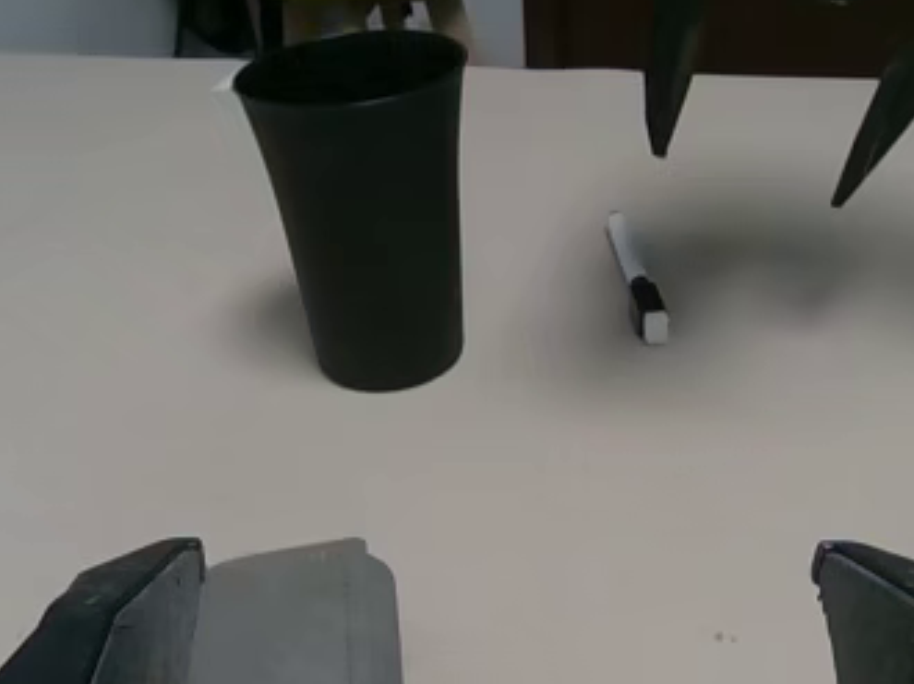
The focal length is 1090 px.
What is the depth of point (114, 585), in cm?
10.4
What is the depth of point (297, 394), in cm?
42.9
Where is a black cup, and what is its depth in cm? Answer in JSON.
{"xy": [355, 114], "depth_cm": 34.3}
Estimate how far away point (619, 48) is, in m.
2.161
